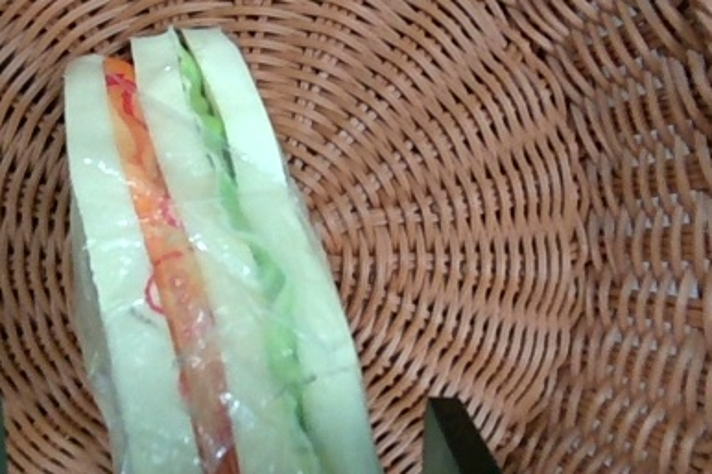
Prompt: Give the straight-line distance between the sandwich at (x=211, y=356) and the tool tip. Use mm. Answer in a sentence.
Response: The gap between the jaw tips and the sandwich at (x=211, y=356) is about 31 millimetres.

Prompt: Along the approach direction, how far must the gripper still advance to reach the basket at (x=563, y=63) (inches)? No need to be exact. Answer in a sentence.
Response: Depth-wise, along the approach, the basket at (x=563, y=63) lies in front of the fingers by 3 inches.

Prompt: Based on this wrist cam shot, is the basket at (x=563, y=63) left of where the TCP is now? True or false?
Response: False.

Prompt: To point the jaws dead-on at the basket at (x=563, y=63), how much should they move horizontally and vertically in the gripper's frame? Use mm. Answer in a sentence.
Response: The sideways and vertical offset from the gripper's axis to the basket at (x=563, y=63) is 101 millimetres right and 78 millimetres up.

